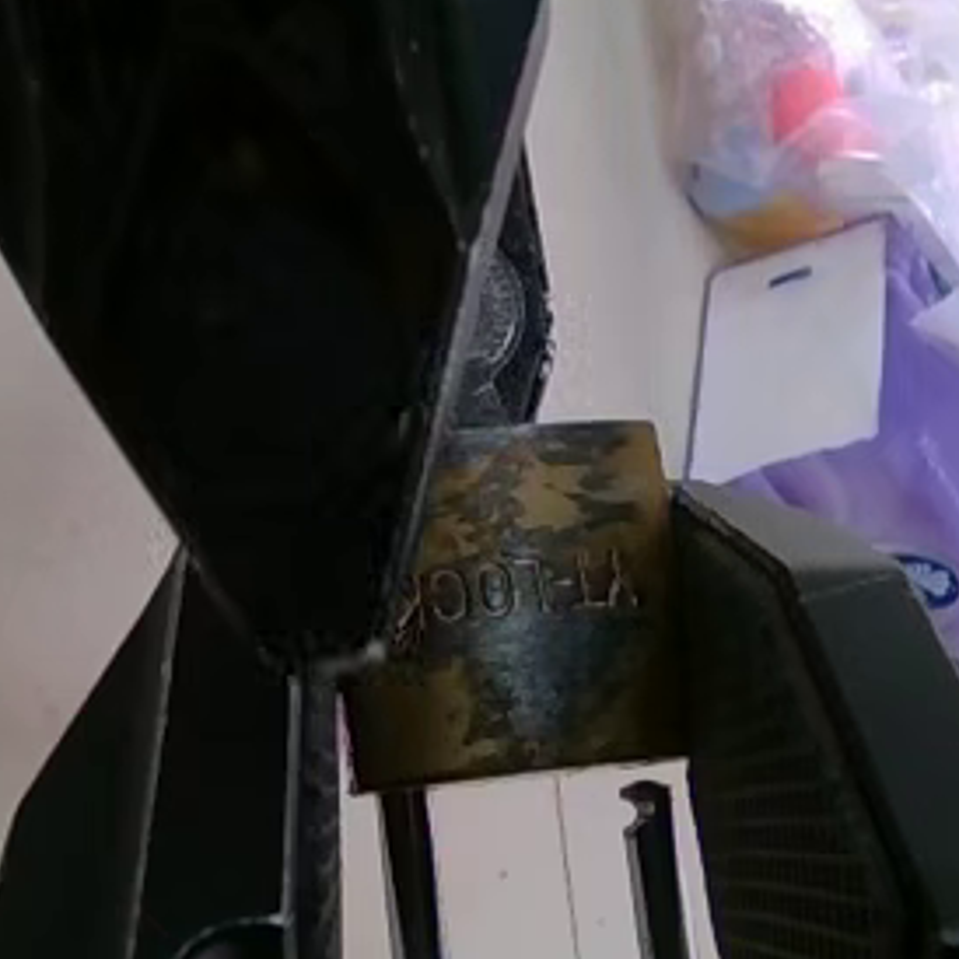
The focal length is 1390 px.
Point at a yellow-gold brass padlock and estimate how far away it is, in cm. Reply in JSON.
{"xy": [533, 656], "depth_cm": 8.9}
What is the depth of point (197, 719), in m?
0.068
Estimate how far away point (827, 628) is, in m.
0.070
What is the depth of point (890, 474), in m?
0.352
